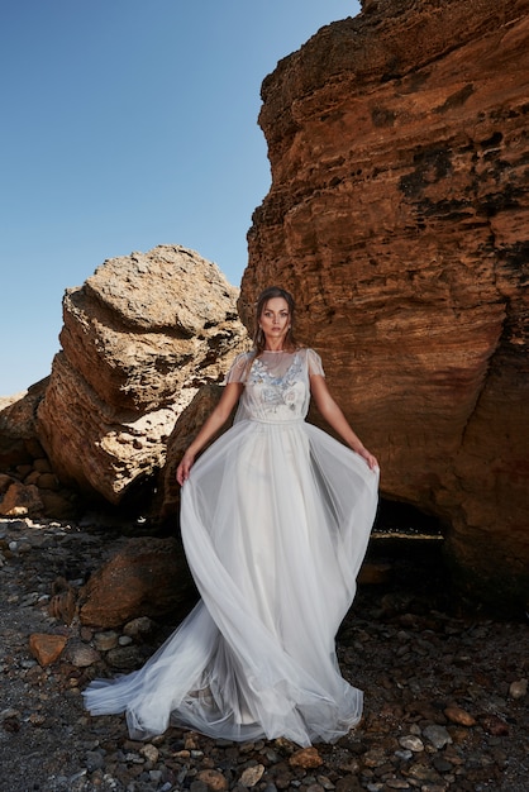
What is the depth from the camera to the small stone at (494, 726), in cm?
339.8
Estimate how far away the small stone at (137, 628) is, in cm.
469.9
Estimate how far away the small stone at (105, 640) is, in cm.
455.9
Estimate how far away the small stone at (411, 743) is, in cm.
327.0
